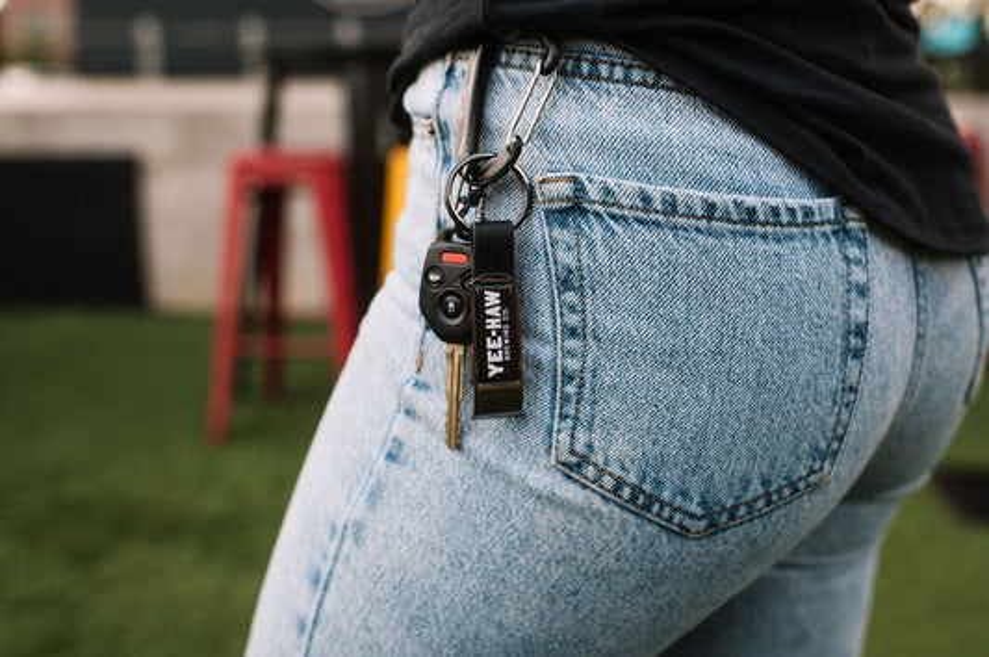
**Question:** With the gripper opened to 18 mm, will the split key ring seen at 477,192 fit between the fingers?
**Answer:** no

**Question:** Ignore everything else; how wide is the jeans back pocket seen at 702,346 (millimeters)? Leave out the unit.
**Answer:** 123

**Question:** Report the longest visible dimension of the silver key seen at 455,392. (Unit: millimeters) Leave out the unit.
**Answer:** 38

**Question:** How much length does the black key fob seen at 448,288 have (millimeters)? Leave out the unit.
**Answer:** 40

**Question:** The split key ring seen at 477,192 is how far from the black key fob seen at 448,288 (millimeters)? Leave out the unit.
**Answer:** 38

